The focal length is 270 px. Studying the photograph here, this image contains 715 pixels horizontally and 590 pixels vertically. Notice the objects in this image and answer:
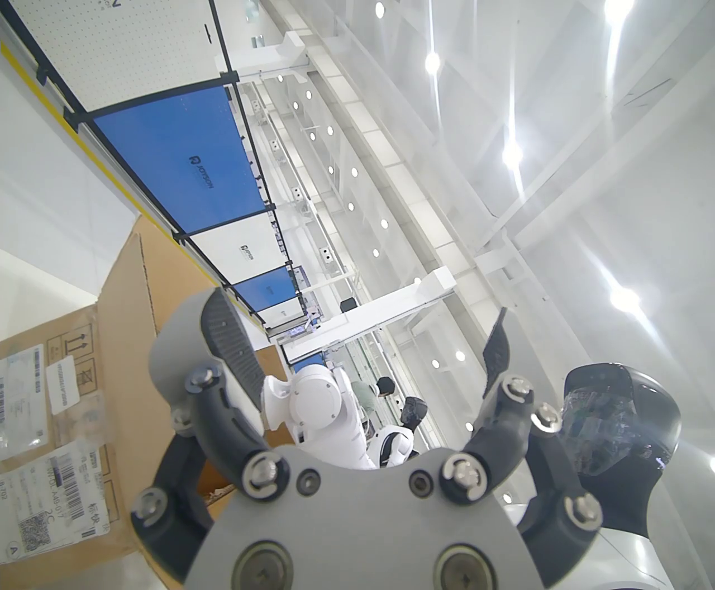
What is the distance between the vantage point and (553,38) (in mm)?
3372

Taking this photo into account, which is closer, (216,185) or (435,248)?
(216,185)

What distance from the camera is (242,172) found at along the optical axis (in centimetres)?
263.2

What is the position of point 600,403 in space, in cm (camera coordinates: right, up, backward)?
(41.0, -18.7, -44.0)

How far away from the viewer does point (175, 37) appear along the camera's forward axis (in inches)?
61.78

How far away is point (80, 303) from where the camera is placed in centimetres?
44.7

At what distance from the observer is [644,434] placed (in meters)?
0.37

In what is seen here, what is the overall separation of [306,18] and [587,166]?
914.8 centimetres

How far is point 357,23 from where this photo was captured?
243.36 inches

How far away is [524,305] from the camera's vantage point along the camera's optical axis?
531.8 cm

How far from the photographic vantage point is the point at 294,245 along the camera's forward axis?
24.648 feet

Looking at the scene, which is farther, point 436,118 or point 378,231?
point 378,231

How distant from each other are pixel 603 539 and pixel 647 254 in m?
4.91

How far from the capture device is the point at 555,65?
351.5 centimetres

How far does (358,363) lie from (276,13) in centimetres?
1091.9

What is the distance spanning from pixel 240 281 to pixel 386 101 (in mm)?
5631

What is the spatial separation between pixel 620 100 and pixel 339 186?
23.080 feet

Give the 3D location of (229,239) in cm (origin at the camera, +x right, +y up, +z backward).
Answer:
(-170.7, 71.1, -333.6)

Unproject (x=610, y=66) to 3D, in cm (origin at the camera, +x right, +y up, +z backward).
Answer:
(315.1, 295.8, -298.1)

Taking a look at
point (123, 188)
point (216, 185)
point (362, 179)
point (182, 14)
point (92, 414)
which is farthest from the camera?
point (362, 179)

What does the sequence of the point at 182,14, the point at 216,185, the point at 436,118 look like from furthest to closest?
the point at 436,118
the point at 216,185
the point at 182,14

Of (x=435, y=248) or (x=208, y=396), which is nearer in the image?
(x=208, y=396)

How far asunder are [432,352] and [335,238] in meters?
4.58
